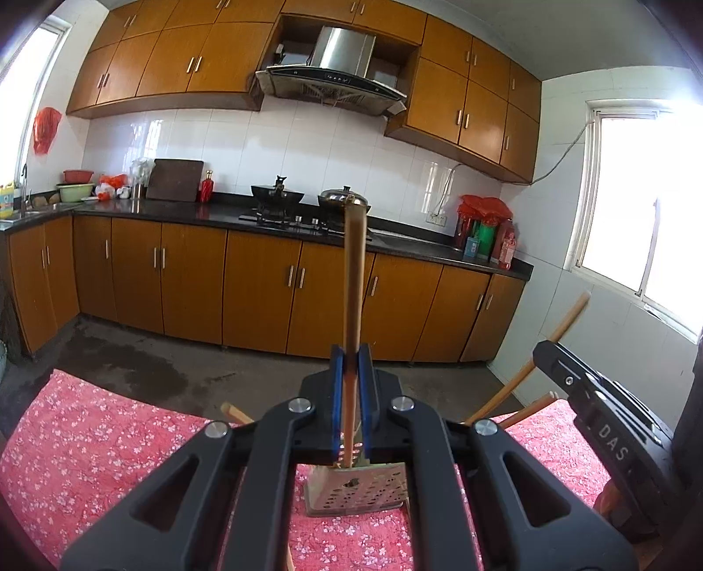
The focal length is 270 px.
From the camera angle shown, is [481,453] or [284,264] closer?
[481,453]

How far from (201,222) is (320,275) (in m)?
0.673

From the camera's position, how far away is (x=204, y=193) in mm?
1535

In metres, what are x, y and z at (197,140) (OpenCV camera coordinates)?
(-1.068, -1.024, 1.470)

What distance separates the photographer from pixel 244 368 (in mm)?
1372

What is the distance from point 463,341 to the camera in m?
1.729

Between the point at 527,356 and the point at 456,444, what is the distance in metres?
1.964

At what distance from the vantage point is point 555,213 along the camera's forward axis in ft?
4.668

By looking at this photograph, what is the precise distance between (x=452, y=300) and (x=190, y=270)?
151.1cm

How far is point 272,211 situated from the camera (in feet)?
4.751

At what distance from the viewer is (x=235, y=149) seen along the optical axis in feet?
5.097

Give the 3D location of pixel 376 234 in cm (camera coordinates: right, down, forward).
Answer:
(17.4, -34.2, 173.3)

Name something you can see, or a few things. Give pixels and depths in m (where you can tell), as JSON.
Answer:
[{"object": "upright wooden chopstick", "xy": [354, 272]}, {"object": "wok", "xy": [276, 196], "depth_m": 1.339}, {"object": "perforated utensil holder", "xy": [358, 490], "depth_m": 0.221}, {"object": "red floral tablecloth", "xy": [96, 444]}]

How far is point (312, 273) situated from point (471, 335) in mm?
1168

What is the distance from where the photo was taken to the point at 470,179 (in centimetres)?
193.3

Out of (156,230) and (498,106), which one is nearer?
(156,230)

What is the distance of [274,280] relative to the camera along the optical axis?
134.0 cm

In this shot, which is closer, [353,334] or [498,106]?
[353,334]
